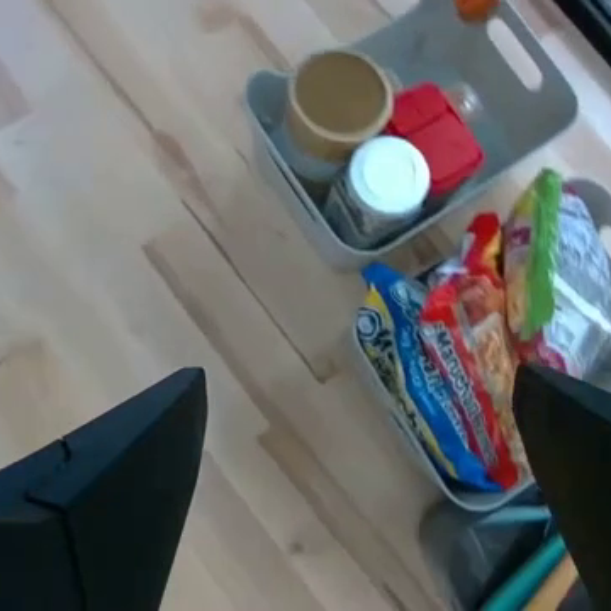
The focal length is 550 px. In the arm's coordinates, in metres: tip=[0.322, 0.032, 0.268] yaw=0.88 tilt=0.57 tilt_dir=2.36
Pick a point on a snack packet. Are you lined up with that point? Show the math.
Snack packet: pixel (416, 384)
Going straight down, the gripper lands at: (312, 411)
Offset right in the image ≈ 0.049 m
Offset up in the image ≈ 0.012 m
Image right, in the arm's axes = (cos(yaw), sin(yaw)) = (cos(0.88), sin(0.88)) = (0.637, 0.771)
Image up, in the arm's axes = (-sin(yaw), cos(yaw)) = (-0.771, 0.637)
Move = offset right × image right + offset up × image up = 0.049 × (0.637, 0.771) + 0.012 × (-0.771, 0.637) = (0.022, 0.045) m
Goal = tip + move = (0.322, 0.032) + (0.022, 0.045) = (0.344, 0.077) m
Distance to move = √(0.022² + 0.045²) = 0.050 m
Lined up (within 0.02 m)? 0.050 ≥ 0.02, so no
